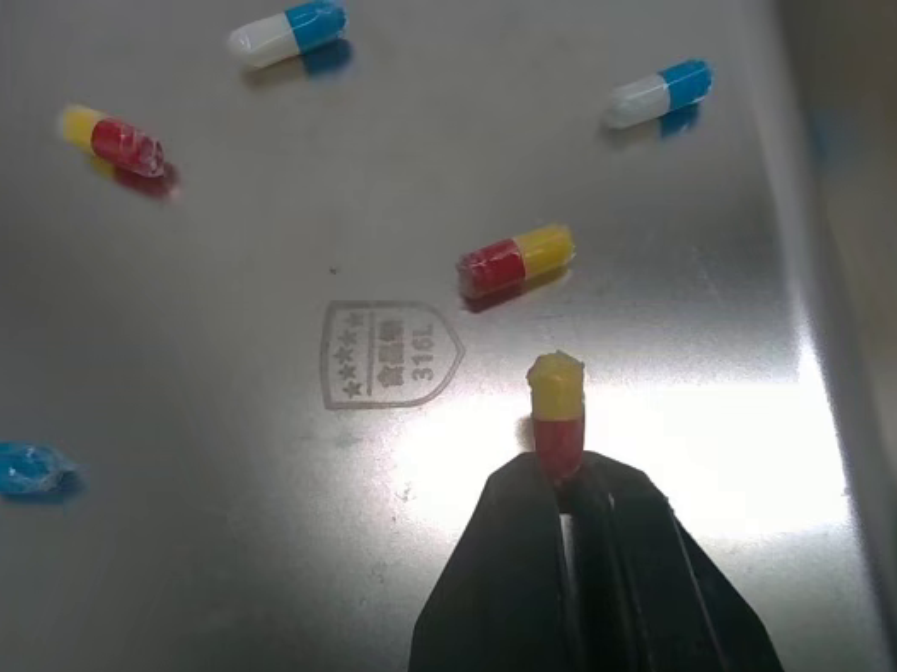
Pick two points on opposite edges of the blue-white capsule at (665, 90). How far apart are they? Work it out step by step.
Real size ≈ 2.1 cm
Edges: (606, 113), (711, 74)
Apparent size = √((711 − 606)² + (113 − 74)²) = 112 px
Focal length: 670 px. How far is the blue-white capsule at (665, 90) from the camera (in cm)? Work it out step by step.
Depth = focal length × real size / apparent size = 670 × 2.1 / 112 = 12.6 cm
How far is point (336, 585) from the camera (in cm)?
10.2
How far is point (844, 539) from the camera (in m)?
0.103
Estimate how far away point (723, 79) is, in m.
0.136
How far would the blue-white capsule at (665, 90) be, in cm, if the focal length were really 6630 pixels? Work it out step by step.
Depth = focal length × real size / apparent size = 6630 × 2.1 / 112 = 124.3 cm
